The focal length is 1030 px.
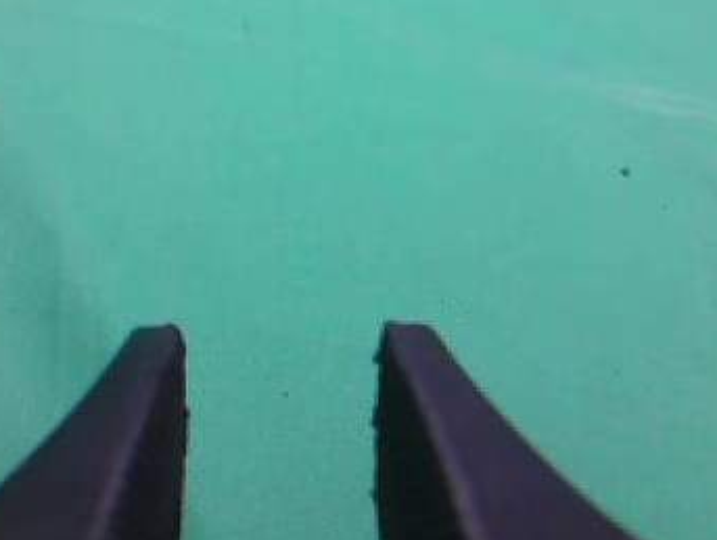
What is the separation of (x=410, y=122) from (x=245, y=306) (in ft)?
0.329

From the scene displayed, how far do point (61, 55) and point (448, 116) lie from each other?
0.141m

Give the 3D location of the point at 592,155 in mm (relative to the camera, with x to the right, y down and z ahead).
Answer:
(80, -39, 358)

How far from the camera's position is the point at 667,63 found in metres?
0.403

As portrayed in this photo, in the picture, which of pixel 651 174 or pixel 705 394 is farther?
pixel 651 174

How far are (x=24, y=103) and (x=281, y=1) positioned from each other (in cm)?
11.2

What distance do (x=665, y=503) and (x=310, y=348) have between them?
9.7 cm

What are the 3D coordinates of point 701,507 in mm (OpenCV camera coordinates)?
(84, 58, 274)

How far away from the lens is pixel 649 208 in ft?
1.131

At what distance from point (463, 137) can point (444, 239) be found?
1.92 inches

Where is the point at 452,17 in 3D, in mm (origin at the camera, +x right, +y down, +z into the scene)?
(37, -99, 402)

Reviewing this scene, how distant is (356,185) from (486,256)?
0.047 metres

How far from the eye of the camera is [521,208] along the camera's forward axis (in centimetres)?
33.6

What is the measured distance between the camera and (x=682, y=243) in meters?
0.336

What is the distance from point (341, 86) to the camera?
364 millimetres

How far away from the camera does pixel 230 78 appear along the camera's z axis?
361 mm

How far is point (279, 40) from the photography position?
0.378m

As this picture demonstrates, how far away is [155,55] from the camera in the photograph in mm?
364

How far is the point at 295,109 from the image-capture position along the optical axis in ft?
1.163
